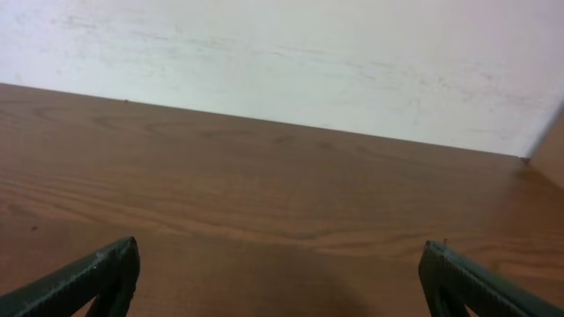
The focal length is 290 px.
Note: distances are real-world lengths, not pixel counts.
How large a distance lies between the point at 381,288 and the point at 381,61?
1.354ft

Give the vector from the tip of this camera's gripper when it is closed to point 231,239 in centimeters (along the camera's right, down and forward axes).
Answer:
(-5.4, 5.7, 22.6)

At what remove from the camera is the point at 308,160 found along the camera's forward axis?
1.614 feet

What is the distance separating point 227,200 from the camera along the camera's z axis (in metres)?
0.375

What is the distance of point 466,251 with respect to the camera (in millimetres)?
357

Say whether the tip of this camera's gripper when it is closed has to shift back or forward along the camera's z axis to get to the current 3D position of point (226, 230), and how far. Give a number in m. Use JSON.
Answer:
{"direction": "forward", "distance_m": 0.236}

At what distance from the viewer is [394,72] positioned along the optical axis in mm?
550

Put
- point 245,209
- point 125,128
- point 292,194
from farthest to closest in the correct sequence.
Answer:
point 125,128 → point 292,194 → point 245,209

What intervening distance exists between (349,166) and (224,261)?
0.282m

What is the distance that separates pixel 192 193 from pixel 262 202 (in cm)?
9.3

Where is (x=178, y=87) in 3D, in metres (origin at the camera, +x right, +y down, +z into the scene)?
(-0.207, -0.143, 0.586)

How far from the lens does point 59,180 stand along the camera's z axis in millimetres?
361

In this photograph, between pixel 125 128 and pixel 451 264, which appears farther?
pixel 125 128

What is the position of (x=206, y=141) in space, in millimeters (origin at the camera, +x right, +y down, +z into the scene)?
(-127, -28, 501)

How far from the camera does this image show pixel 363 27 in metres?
0.514

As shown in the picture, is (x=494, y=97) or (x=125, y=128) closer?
(x=125, y=128)

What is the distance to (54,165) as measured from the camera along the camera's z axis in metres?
0.385

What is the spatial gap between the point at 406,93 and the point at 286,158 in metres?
0.284

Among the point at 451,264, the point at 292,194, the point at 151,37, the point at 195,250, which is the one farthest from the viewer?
the point at 151,37

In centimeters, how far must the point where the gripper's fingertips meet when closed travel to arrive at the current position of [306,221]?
27.5

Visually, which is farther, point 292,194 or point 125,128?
point 125,128

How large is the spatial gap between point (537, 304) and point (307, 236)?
11.32 inches

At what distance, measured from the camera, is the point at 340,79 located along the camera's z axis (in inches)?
22.15

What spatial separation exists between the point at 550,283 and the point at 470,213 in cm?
11.8

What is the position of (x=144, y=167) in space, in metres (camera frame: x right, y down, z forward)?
(-0.195, 0.015, 0.410)

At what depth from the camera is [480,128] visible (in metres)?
0.596

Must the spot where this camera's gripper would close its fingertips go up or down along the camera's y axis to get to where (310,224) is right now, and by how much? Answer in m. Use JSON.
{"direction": "down", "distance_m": 0.049}
